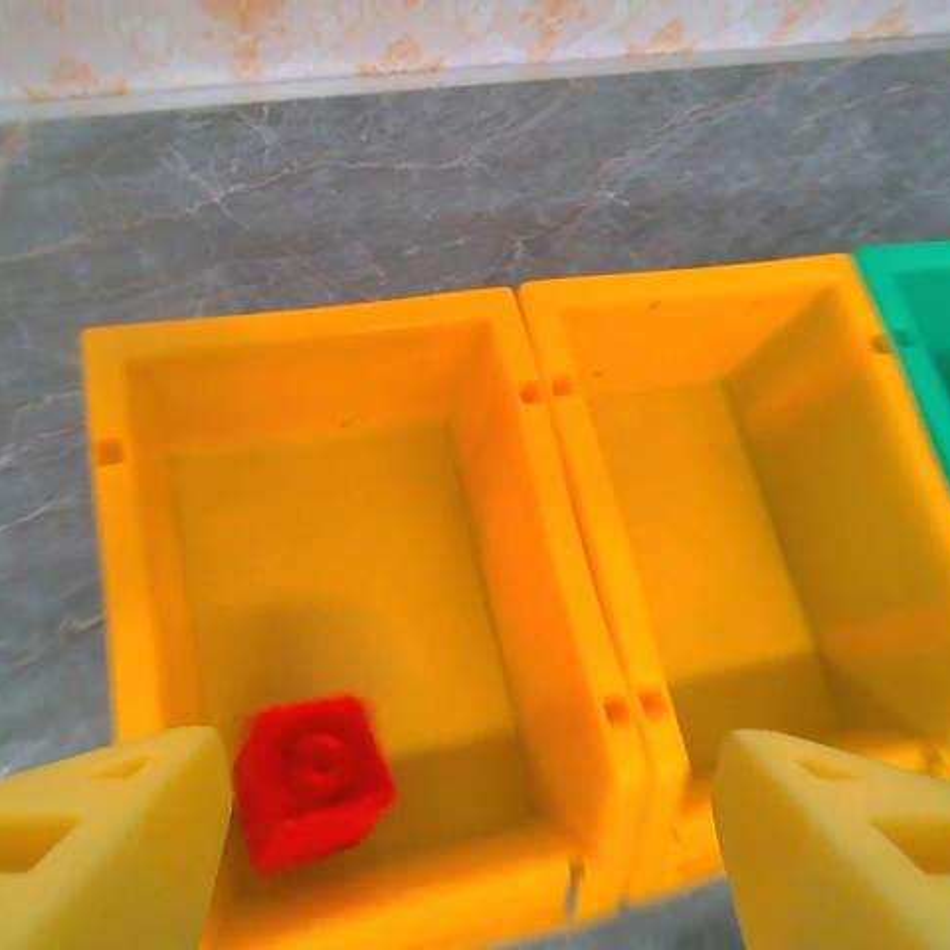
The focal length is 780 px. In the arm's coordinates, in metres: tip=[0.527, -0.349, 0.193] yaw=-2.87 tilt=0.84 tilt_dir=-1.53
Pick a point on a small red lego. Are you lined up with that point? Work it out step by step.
Small red lego: pixel (315, 786)
Spot straight below the gripper: (363, 767)
Offset right in the image ≈ -0.013 m
Offset up in the image ≈ -0.005 m
Image right, in the arm's axes = (cos(yaw), sin(yaw)) = (cos(-2.87), sin(-2.87)) = (-0.963, -0.268)
Image up, in the arm's axes = (-sin(yaw), cos(yaw)) = (0.268, -0.963)
Move = offset right * image right + offset up * image up = -0.013 * (-0.963, -0.268) + (-0.005) * (0.268, -0.963) = (0.011, 0.008) m
Target = tip + move = (0.527, -0.349) + (0.011, 0.008) = (0.538, -0.341) m
Distance to move = sqrt(0.011^2 + 0.008^2) = 0.014 m
Lined up (within 0.02 m)? 0.014 < 0.02, so yes
